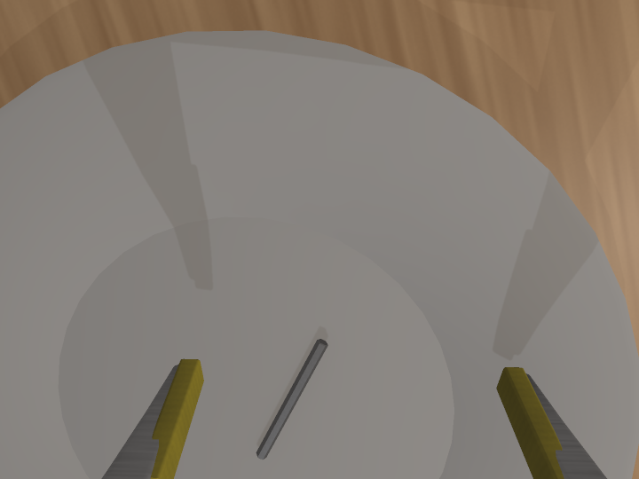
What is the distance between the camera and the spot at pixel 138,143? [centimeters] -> 13.2 centimeters.
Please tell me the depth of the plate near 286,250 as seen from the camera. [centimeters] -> 14.3 centimeters.
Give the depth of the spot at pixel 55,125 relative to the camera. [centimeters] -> 13.0 centimeters.
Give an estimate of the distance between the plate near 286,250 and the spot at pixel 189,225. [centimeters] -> 3.5 centimeters.
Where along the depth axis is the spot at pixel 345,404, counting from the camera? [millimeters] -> 154 millimeters.
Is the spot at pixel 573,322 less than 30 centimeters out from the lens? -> Yes.
